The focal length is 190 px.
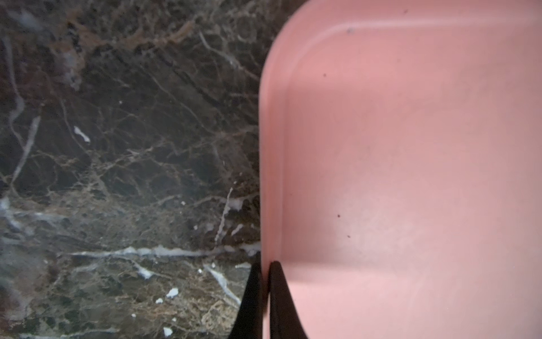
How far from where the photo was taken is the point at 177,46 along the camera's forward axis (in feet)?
0.27

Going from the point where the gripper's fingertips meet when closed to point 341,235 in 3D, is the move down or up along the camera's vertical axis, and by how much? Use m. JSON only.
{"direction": "up", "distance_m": 0.019}

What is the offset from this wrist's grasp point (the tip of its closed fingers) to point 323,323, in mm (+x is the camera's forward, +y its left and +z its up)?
(9, -32, -29)

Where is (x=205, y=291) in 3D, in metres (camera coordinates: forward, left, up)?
(0.112, 0.035, -0.071)

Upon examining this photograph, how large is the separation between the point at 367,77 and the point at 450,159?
0.150 ft

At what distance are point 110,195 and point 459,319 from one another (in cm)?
18.9

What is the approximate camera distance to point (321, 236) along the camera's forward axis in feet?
0.29

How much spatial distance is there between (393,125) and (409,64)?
21 mm

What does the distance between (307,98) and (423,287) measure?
101 millimetres

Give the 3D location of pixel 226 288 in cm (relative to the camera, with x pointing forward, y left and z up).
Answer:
(11.0, 2.3, -6.7)

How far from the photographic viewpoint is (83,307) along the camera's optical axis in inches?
4.95

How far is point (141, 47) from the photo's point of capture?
0.08m

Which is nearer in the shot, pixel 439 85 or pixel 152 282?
pixel 439 85

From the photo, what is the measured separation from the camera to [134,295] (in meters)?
0.12

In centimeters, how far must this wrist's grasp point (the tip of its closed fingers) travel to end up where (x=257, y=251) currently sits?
1.1

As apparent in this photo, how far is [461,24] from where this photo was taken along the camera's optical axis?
0.213 feet

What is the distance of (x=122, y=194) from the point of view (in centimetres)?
10.2

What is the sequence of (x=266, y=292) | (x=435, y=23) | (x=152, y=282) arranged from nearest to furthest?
(x=435, y=23), (x=266, y=292), (x=152, y=282)

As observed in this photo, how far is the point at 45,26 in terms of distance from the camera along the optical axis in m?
0.09

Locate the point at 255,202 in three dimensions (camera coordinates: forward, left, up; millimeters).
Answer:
(96, 5, -18)

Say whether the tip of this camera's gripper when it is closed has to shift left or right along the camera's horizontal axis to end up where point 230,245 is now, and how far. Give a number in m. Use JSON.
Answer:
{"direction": "left", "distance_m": 0.018}

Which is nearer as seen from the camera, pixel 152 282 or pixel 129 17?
pixel 129 17

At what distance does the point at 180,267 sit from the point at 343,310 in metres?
0.09

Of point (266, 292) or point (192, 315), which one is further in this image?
point (192, 315)

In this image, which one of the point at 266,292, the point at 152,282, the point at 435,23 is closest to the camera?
the point at 435,23

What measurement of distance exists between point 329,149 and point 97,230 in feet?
0.44

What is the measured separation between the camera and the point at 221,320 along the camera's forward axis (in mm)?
117
